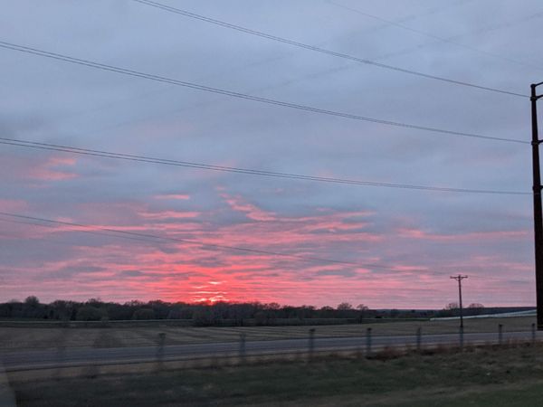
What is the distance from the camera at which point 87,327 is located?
6375 cm

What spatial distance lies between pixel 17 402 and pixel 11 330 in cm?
4297

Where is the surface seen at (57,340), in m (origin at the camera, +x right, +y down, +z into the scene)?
(-12.30, 7.88, 40.72)

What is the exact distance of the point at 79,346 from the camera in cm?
3697

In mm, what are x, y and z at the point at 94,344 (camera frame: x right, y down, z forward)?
(-9903, 7877, 39656)

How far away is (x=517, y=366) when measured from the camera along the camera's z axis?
24.6 meters

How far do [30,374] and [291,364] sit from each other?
8.09 meters

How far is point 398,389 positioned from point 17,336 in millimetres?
35567

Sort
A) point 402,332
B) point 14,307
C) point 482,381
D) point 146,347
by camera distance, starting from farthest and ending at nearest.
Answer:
point 14,307 → point 402,332 → point 146,347 → point 482,381

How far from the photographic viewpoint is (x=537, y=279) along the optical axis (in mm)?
33219

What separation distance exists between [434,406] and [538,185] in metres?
20.5

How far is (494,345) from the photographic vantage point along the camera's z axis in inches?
1291

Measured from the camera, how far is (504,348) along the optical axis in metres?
31.3

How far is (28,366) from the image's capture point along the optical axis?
80.1ft

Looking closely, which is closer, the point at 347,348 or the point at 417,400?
the point at 417,400

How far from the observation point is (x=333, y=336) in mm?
49062

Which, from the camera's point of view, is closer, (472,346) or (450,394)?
(450,394)

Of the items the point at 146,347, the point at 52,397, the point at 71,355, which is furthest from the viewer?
the point at 146,347

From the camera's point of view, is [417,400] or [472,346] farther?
[472,346]

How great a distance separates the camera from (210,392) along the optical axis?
17.1m

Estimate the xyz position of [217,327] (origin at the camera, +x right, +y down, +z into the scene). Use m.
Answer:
(-5.81, 13.42, 76.44)

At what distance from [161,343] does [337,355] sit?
6545mm

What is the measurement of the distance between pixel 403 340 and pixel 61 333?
1031 inches
